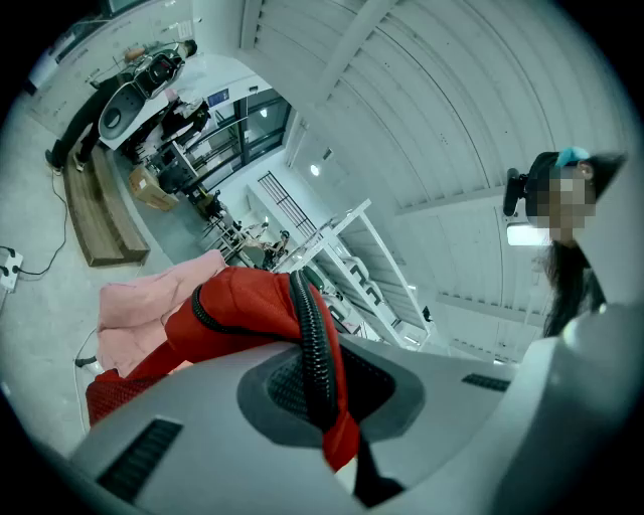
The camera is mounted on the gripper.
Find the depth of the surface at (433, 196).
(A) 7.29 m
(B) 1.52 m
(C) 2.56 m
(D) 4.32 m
B
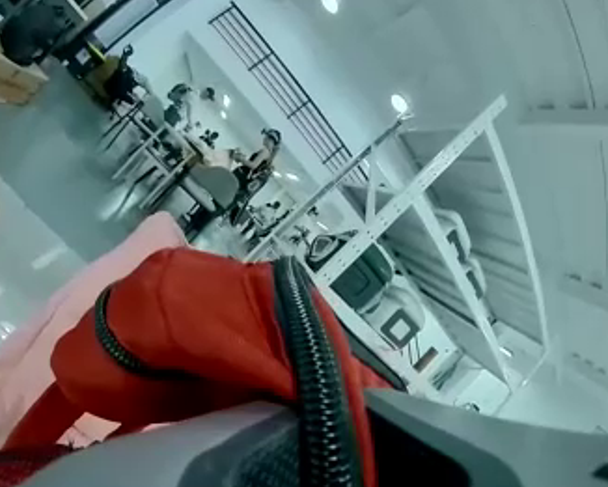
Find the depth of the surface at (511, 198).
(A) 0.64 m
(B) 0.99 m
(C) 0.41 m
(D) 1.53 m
B
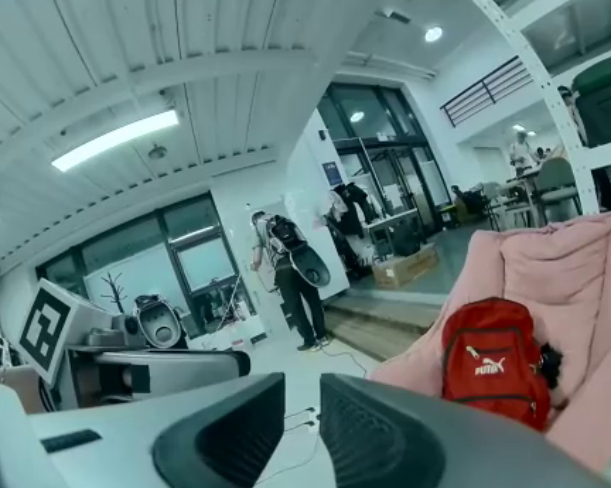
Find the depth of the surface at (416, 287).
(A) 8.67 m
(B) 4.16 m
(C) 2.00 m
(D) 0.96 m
C
